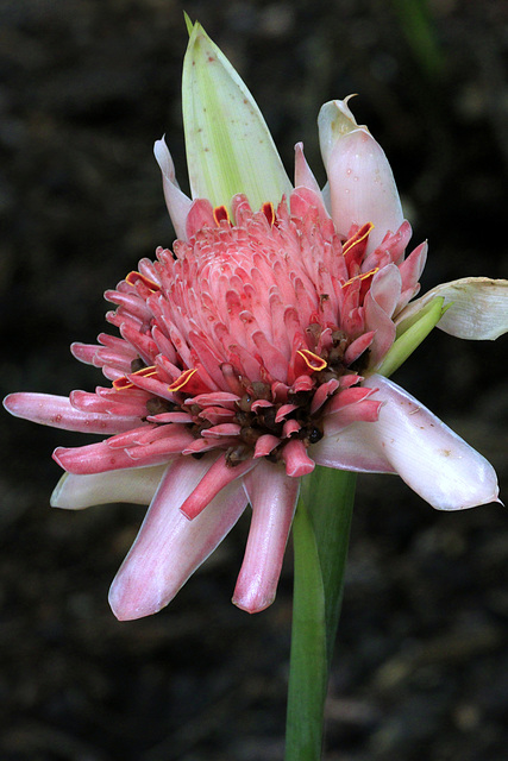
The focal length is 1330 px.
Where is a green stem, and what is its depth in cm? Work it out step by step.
Position in the image: (317, 603)
Edges: (300, 760), (328, 470)
Span in pixels = √((328 − 300)² + (760 − 470)²) = 291 px
True span ≈ 7.5 cm
Distance = focal length × true span ÷ span in pixels = 1330 × 7.5 ÷ 291 = 34.3 cm
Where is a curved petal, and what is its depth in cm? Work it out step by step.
Position in the image: (426, 451)
Edges: (364, 384), (488, 503)
Span in pixels = √((488 − 364)² + (503 − 384)²) = 172 px
True span ≈ 4.0 cm
Distance = focal length × true span ÷ span in pixels = 1330 × 4.0 ÷ 172 = 30.9 cm
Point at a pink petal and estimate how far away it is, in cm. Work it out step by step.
Position in the image: (173, 541)
Edges: (120, 620), (212, 457)
Span in pixels = √((212 − 120)² + (620 − 457)²) = 187 px
True span ≈ 4.7 cm
Distance = focal length × true span ÷ span in pixels = 1330 × 4.7 ÷ 187 = 33.4 cm
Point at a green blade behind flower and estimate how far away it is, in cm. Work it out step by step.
Position in the image: (225, 132)
Edges: (192, 30), (254, 208)
Span in pixels = √((254 − 192)² + (208 − 30)²) = 188 px
True span ≈ 5.4 cm
Distance = focal length × true span ÷ span in pixels = 1330 × 5.4 ÷ 188 = 38.2 cm
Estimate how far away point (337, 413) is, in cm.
32.6
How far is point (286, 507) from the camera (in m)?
0.32
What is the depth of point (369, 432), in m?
0.32
